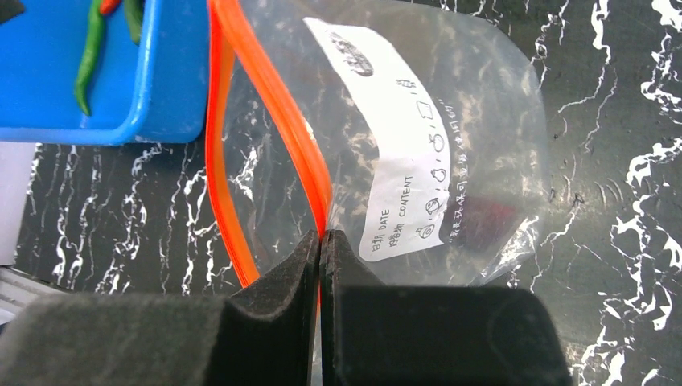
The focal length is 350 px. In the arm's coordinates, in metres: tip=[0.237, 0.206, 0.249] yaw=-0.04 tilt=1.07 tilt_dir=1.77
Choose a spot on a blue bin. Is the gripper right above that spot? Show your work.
Blue bin: pixel (149, 76)
Spot straight below the gripper: (415, 241)
Error right in the picture ~ -0.242 m
Error up in the picture ~ 0.167 m
Picture right, in the arm's axes = (cos(yaw), sin(yaw)) = (cos(-0.04), sin(-0.04)) = (0.999, -0.040)
Picture up, in the arm's axes = (-sin(yaw), cos(yaw)) = (0.040, 0.999)
Move = error right * picture right + error up * picture up = -0.242 * (0.999, -0.040) + 0.167 * (0.040, 0.999) = (-0.235, 0.177) m
Target = tip + move = (0.237, 0.206) + (-0.235, 0.177) = (0.002, 0.383) m
Distance to move = sqrt((-0.235)**2 + 0.177**2) = 0.294 m
Lined up (within 0.02 m)? 0.294 >= 0.02, so no
